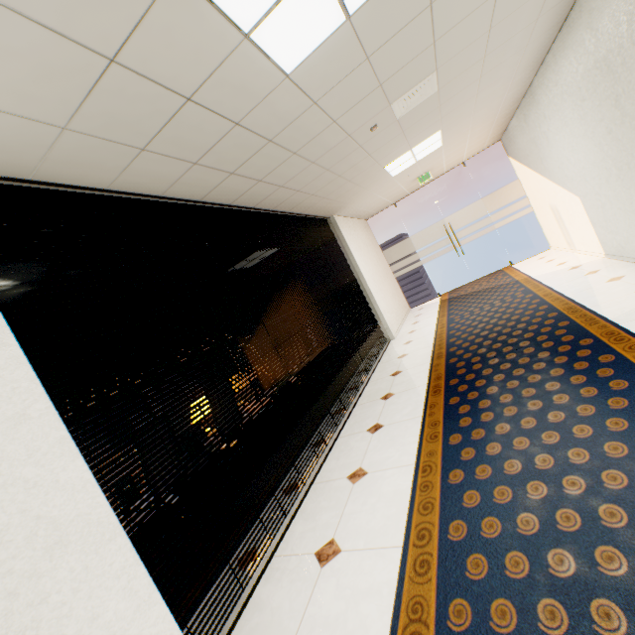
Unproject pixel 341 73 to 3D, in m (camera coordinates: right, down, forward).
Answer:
(0.19, -1.89, 2.46)

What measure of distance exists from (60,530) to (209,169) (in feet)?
8.79

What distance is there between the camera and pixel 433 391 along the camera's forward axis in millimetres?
3607

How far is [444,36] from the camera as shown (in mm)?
2645

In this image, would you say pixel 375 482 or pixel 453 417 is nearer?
pixel 375 482

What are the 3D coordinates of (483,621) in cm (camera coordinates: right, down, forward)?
(70, 128, 133)

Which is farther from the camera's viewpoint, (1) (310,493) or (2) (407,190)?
(2) (407,190)

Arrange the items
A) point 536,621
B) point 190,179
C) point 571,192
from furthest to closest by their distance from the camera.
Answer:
point 571,192 → point 190,179 → point 536,621

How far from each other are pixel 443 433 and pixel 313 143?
309 cm

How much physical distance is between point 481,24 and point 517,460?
139 inches

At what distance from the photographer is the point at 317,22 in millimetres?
1897

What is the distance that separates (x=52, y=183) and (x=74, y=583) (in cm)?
226

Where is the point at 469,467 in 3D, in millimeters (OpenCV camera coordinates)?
(1060, 1046, 2209)

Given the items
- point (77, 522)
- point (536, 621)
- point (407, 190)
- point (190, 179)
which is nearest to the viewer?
point (536, 621)

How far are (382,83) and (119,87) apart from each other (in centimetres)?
222

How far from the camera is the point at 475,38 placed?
2910mm

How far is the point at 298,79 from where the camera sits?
90.1 inches

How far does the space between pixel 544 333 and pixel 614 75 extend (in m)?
2.64

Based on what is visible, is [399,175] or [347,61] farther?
[399,175]

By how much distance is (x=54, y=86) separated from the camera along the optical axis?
151 centimetres

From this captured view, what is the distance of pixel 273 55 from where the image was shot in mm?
1968

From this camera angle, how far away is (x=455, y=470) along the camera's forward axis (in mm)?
2246

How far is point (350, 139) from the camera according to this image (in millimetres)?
3664
